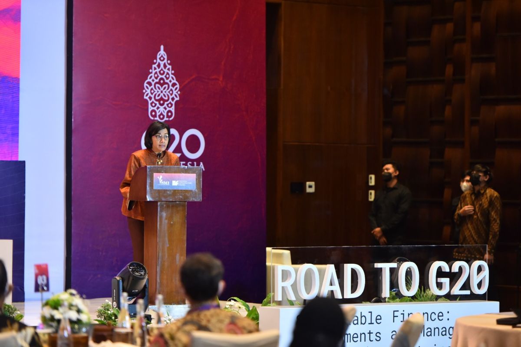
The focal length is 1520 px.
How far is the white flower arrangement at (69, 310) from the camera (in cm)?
569.7
